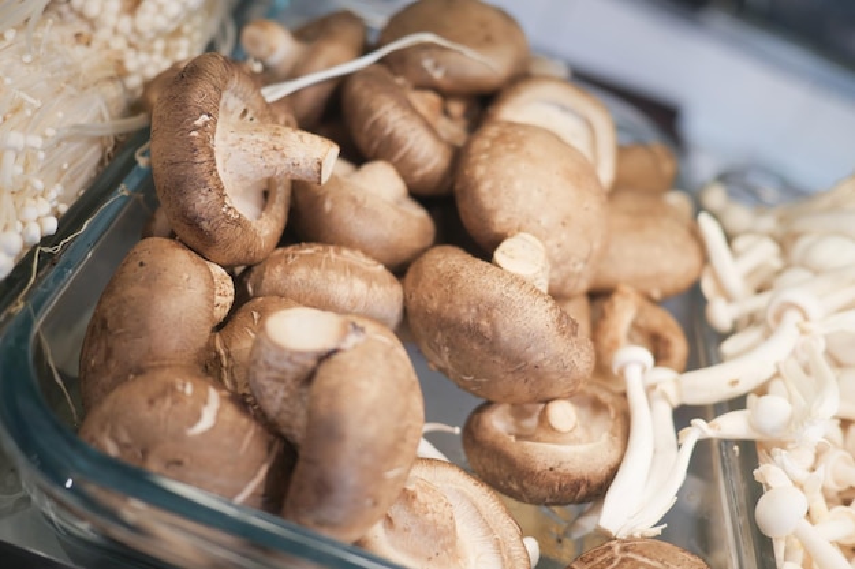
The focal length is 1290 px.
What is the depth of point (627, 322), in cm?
36.6
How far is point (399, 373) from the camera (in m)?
0.264
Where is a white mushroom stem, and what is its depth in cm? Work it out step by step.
Location: (368, 62)
Edges: (261, 89), (480, 53)
Size in pixels = √((480 - 261)² + (89 - 53)²) = 222 px
True size ≈ 6.1 cm
Distance from the camera = focal length · true size / size in pixels = 1290 · 6.1 / 222 = 35.4 cm
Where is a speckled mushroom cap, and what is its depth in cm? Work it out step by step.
Location: (227, 163)
Edges: (200, 56), (254, 261)
Size in pixels = √((254 - 200)² + (261 - 56)²) = 212 px
True size ≈ 5.0 cm
Distance from the camera = focal length · true size / size in pixels = 1290 · 5.0 / 212 = 30.4 cm
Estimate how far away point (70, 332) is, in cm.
29.5
